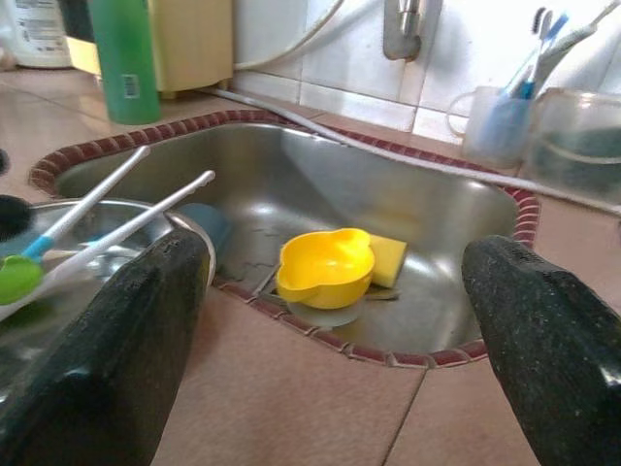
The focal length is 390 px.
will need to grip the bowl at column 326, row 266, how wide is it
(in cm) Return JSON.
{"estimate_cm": 10.2}
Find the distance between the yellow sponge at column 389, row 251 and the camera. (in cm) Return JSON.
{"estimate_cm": 51.1}
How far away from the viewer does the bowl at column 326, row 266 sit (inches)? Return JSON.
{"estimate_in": 18.5}
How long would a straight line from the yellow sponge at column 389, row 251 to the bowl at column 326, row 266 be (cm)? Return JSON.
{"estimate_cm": 9.5}
